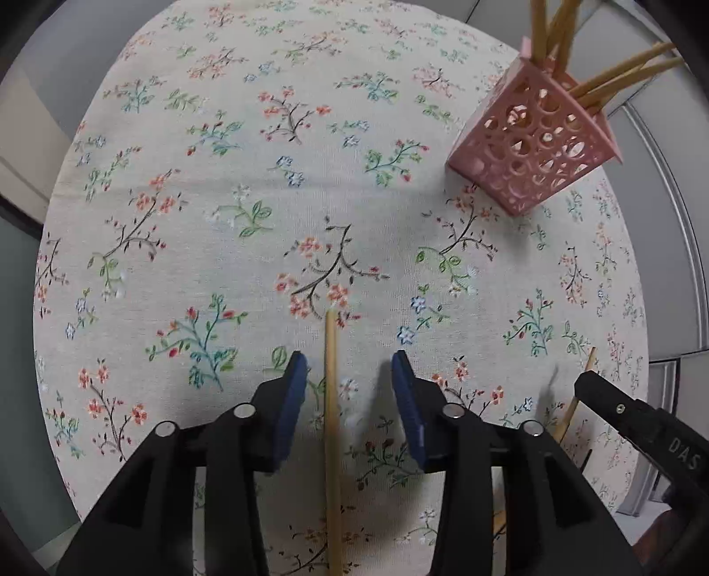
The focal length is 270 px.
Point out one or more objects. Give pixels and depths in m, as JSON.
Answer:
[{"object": "pink perforated holder", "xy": [534, 146], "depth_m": 0.114}, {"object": "wooden chopstick", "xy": [331, 421], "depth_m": 0.121}, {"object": "round table", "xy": [222, 200], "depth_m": 0.134}]

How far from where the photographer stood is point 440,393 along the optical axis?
0.085 meters

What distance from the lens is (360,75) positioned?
173 mm

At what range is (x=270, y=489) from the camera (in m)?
0.107

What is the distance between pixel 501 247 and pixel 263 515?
216 mm

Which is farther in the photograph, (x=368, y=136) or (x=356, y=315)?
(x=368, y=136)

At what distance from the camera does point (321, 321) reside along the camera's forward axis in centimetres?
13.1

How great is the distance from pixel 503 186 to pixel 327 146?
0.121m

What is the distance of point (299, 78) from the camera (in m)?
0.161

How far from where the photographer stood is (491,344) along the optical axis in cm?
14.5

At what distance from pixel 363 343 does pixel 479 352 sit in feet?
0.229

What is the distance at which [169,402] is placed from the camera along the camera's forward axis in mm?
107

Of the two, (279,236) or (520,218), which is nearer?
(279,236)

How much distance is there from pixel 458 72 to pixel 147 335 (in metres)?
0.353

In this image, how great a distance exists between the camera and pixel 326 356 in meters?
0.128

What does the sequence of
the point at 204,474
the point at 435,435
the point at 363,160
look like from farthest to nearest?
the point at 363,160 → the point at 204,474 → the point at 435,435

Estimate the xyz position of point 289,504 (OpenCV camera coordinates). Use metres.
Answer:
(-0.032, 0.108, 0.107)

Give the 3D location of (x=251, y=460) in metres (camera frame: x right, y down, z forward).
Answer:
(-0.028, 0.047, 0.063)
